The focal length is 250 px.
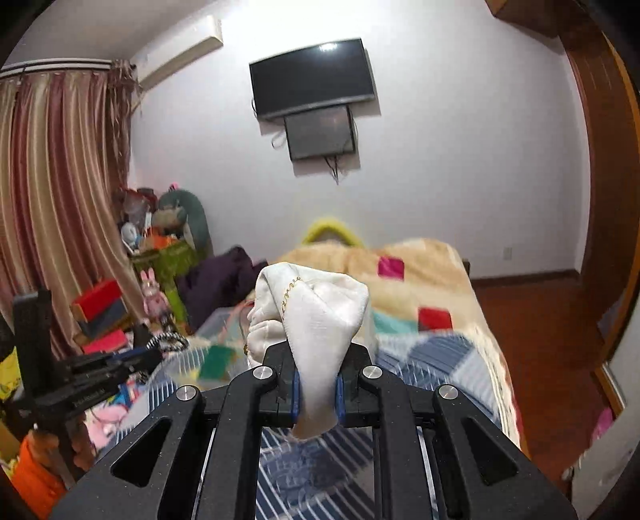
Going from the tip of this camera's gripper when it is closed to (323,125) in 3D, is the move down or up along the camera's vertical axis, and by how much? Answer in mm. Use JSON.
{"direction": "up", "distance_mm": 852}

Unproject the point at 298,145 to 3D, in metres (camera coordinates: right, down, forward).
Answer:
(-0.088, -0.716, 1.352)

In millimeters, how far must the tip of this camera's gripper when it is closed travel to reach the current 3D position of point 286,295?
33

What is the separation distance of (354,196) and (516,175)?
1.154 meters

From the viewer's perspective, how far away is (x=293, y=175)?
1508 millimetres

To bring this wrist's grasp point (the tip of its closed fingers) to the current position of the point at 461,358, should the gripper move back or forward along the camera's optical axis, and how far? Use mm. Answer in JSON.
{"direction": "forward", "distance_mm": 119}

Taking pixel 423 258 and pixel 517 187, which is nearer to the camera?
pixel 423 258

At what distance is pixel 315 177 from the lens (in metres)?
1.486

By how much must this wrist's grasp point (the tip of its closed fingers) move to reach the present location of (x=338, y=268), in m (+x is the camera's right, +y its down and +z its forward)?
(0.078, -0.028, 0.665)

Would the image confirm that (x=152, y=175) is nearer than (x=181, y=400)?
No

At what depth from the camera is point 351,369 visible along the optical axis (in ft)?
0.285

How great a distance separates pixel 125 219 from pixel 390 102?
85.62 inches

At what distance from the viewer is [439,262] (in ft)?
2.393

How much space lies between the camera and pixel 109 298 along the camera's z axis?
0.888 metres

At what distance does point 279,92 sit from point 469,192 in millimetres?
1340

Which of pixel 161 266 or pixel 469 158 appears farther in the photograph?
pixel 161 266

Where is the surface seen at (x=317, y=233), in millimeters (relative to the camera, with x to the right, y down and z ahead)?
(26, -208, 1606)

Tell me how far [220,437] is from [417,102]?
1.629 meters

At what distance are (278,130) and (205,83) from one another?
748 millimetres

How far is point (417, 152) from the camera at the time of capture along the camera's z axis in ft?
4.200

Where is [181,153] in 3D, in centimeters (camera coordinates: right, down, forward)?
(-103.2, -87.5, 158.6)

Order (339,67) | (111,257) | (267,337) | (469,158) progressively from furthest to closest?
(111,257)
(469,158)
(339,67)
(267,337)

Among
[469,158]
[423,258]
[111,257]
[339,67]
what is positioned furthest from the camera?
[111,257]

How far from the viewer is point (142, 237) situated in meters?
1.512

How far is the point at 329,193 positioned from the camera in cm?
150.7

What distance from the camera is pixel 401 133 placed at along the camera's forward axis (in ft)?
4.114

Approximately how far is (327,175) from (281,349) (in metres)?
1.494
